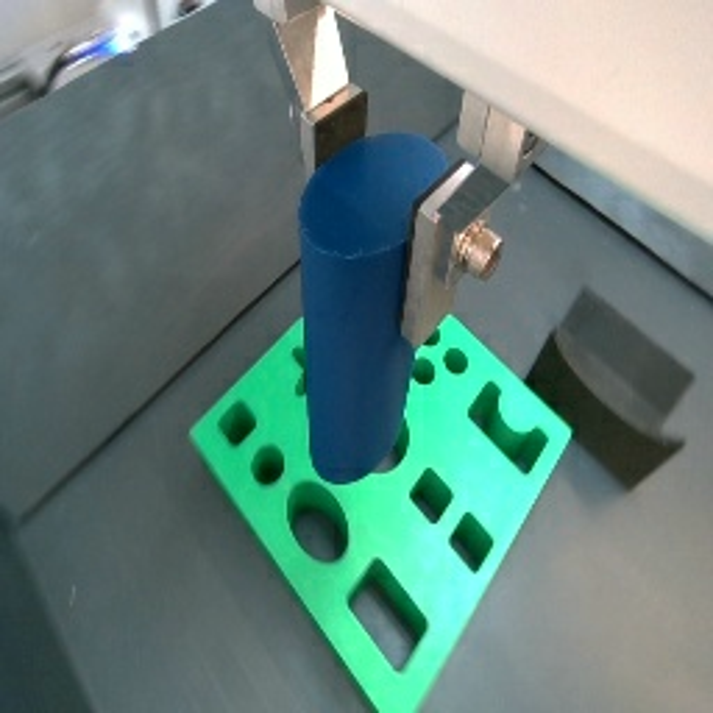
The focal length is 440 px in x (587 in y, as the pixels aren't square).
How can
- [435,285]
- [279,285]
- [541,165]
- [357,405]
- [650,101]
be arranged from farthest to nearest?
1. [541,165]
2. [279,285]
3. [357,405]
4. [435,285]
5. [650,101]

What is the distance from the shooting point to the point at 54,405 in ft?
1.211

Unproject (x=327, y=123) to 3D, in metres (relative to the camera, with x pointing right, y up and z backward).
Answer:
(-0.006, 0.053, -0.130)

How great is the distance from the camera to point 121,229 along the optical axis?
14.56 inches

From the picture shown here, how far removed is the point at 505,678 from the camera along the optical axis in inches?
13.38

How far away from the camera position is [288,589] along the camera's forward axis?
0.364m

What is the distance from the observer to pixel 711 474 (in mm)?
415

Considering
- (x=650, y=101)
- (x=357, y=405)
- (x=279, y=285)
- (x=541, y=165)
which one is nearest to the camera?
(x=650, y=101)

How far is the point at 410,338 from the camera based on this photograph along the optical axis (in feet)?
0.425

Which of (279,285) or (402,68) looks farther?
(402,68)

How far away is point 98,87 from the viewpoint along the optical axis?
331mm

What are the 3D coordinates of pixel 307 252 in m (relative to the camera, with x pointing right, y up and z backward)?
(-0.011, 0.022, -0.121)

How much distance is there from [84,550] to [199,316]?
0.616ft

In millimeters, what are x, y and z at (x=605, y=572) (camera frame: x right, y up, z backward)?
(223, -138, -374)

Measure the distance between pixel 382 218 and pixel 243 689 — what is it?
31.8cm

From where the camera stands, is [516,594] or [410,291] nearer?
[410,291]

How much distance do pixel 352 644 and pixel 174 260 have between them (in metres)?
0.297

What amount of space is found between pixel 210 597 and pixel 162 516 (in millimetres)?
71

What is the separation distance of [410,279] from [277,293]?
387 mm

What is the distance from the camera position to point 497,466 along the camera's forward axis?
0.358 m

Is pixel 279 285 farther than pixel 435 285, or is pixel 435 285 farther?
pixel 279 285

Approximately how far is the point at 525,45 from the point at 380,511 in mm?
306

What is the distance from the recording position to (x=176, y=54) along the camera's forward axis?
365mm
